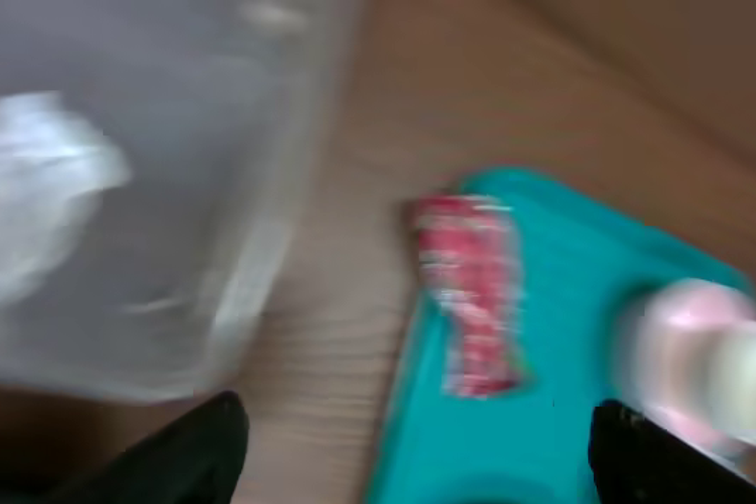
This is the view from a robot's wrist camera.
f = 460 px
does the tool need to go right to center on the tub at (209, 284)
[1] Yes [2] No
2
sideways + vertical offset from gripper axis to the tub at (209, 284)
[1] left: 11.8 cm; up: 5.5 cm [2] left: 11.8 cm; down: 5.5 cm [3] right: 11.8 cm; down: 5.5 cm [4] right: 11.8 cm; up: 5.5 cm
2
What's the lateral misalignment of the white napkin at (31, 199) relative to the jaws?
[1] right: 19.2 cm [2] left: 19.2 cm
2
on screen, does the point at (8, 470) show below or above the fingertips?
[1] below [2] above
1
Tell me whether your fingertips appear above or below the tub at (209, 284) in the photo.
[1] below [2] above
1
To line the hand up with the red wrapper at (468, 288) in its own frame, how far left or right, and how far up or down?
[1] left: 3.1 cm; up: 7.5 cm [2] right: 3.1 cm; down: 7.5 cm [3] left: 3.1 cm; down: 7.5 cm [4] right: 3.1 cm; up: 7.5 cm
2
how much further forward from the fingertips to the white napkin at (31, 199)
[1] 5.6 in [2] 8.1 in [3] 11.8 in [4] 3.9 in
1
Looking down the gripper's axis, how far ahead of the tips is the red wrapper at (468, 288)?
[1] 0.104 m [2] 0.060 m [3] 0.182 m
3
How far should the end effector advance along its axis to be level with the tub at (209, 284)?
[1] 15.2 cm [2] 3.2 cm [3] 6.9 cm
1
